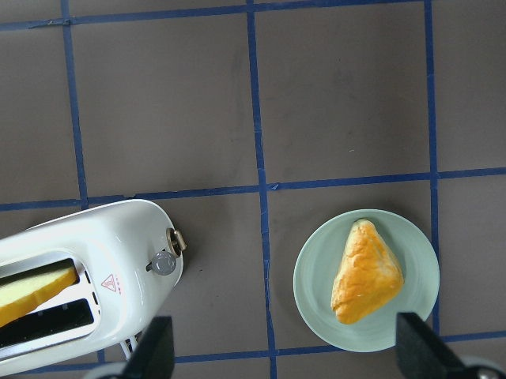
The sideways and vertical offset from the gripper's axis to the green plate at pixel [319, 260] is 76 mm right and 74 mm down.
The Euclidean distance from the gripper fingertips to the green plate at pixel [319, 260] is 360 mm.
